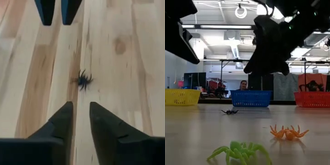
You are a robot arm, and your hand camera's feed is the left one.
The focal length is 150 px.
Q1. Left or right of the claw is the spider at <83, 80>? Reply in plain English.
A1. From the hand's current position, the spider at <83, 80> is to the right.

Q2. Quick check: fingertips to the spider at <83, 80>, along the approach axis, how far? Measure in millimetres. Reply in plain English.
A2. Looking down the gripper's axis, the fingertips are behind the spider at <83, 80> by 125 mm.

